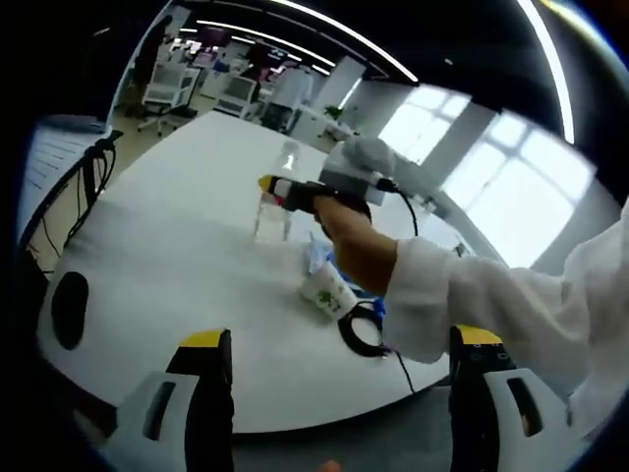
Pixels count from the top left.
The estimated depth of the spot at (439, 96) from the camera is 2.95 m.
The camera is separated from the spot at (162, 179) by 0.32 m.
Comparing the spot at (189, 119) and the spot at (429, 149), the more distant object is the spot at (429, 149).
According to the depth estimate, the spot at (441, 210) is 2.71 m from the camera.
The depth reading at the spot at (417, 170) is 2.45 m.
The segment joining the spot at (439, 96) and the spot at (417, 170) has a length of 2.21 m.
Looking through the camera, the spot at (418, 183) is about 2.51 m away.
